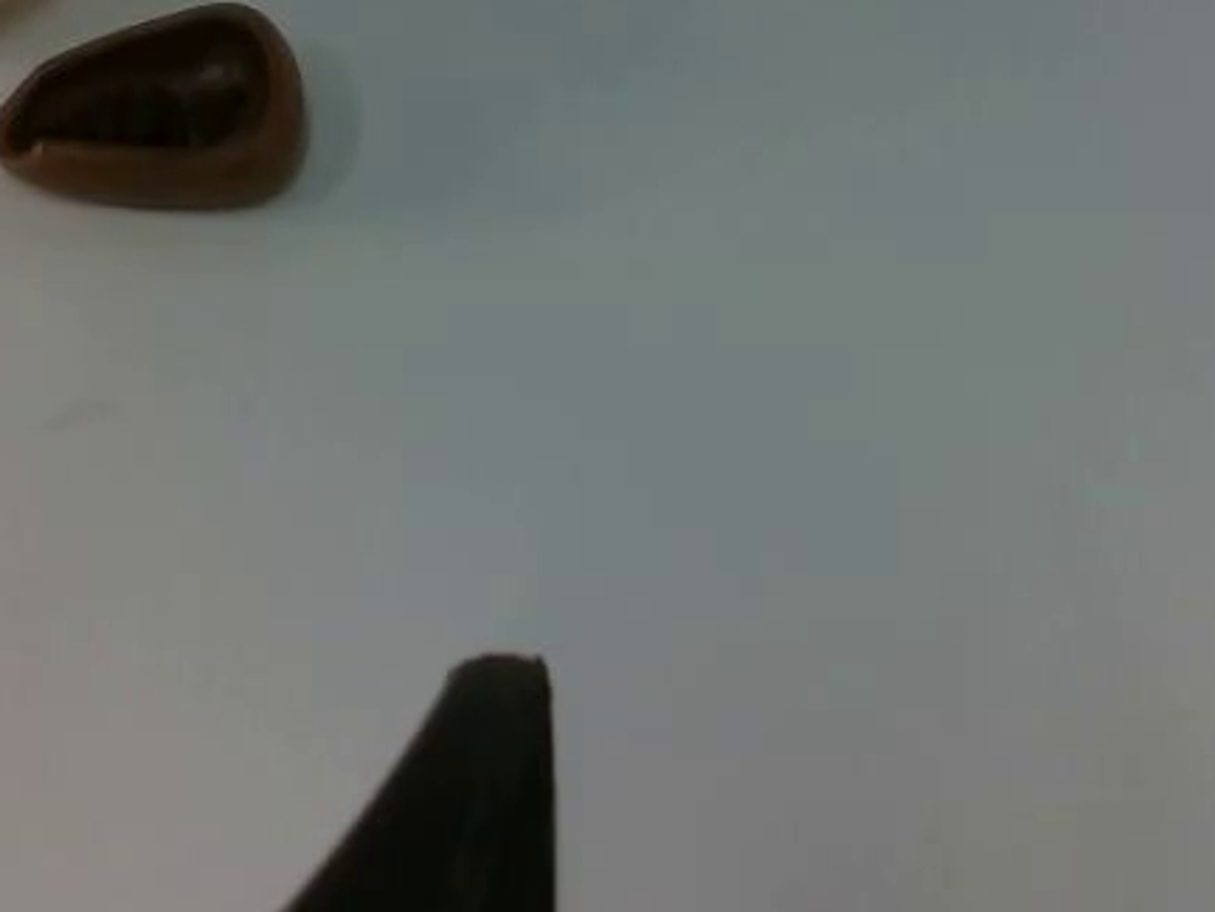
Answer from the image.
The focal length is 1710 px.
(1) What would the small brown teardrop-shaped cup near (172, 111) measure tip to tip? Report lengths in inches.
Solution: Somewhere around 3.5 inches.
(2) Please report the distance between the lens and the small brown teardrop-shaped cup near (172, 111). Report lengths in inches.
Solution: Estimated at 21.0 inches.
